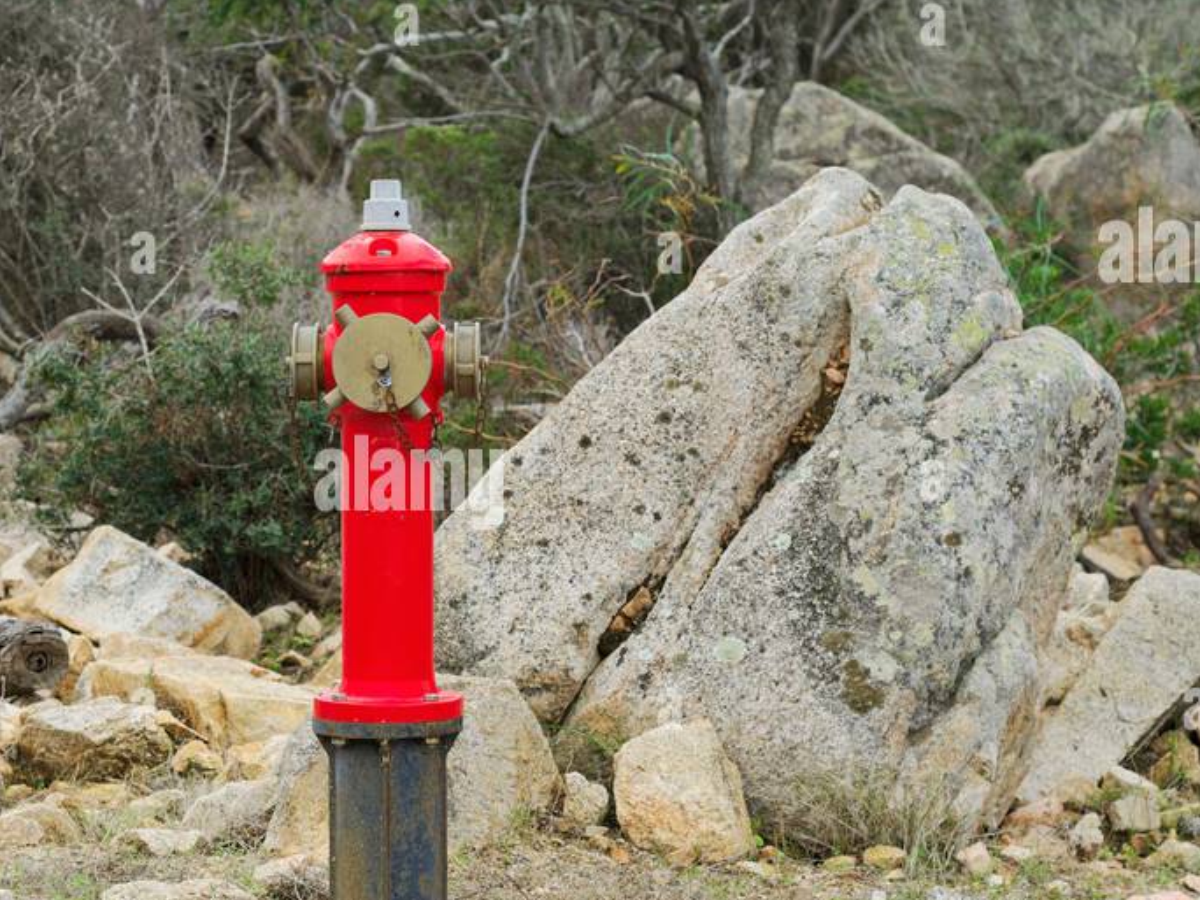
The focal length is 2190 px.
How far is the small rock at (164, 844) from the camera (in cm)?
547.7
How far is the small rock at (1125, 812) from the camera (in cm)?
596.5
